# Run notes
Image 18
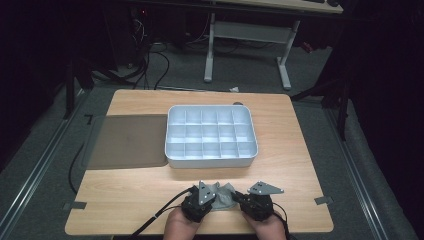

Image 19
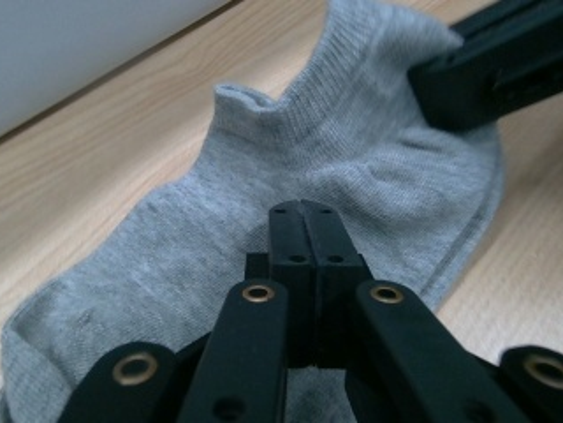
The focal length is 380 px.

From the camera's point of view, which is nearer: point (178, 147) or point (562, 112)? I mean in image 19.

Point (178, 147).

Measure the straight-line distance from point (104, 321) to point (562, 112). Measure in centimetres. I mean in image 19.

18 cm.

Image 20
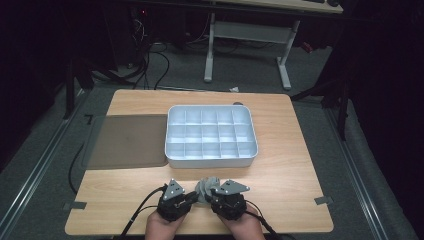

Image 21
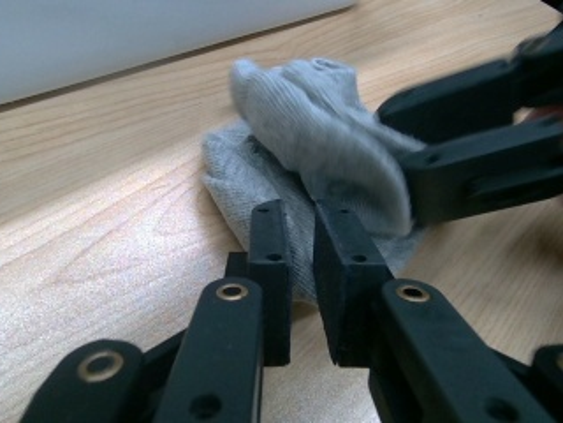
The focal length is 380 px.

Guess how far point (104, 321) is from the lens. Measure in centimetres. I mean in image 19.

9 cm.

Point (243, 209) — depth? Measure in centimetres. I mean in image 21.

11 cm.

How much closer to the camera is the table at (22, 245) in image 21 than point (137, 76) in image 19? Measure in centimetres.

5 cm.

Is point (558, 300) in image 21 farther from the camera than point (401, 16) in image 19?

Yes.

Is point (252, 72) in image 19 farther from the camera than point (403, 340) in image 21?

Yes.

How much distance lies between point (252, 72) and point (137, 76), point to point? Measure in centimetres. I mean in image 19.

5 cm.

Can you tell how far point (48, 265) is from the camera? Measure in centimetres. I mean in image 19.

11 cm.

